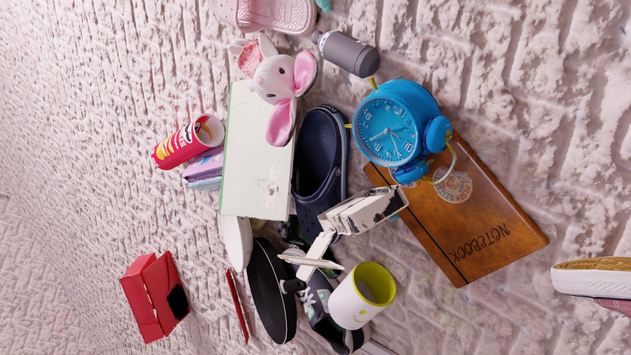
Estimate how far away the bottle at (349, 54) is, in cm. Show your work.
Edges: (311, 35), (378, 67)
True span across the line of sight ≈ 10.7 cm
Apparent span = √((378 - 311)² + (67 - 35)²) = 74 px
Focal length ≈ 450 px
Depth = focal length · true span / apparent span = 450 · 10.7 / 74 = 65.1 cm
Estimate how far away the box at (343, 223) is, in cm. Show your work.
Edges: (301, 281), (399, 185)
True span across the line of sight ≈ 19.8 cm
Apparent span = √((399 - 301)² + (281 - 185)²) = 137 px
Depth = focal length · true span / apparent span = 450 · 19.8 / 137 = 65.0 cm
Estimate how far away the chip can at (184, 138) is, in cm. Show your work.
Edges: (156, 165), (221, 122)
True span across the line of sight ≈ 17.2 cm
Apparent span = √((221 - 156)² + (165 - 122)²) = 78 px
Depth = focal length · true span / apparent span = 450 · 17.2 / 78 = 99.2 cm
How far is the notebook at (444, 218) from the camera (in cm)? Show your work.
Edges: (370, 161), (468, 284)
True span across the line of sight ≈ 22.7 cm
Apparent span = √((468 - 370)² + (284 - 161)²) = 157 px
Depth = focal length · true span / apparent span = 450 · 22.7 / 157 = 65.1 cm
